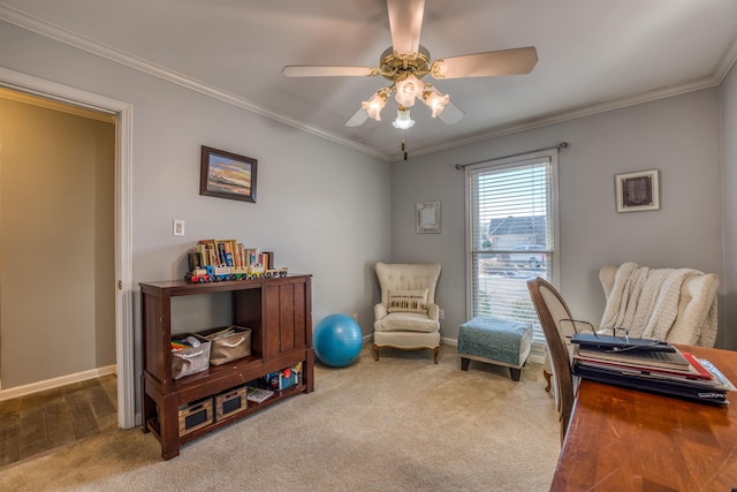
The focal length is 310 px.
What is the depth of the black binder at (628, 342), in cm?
97.5
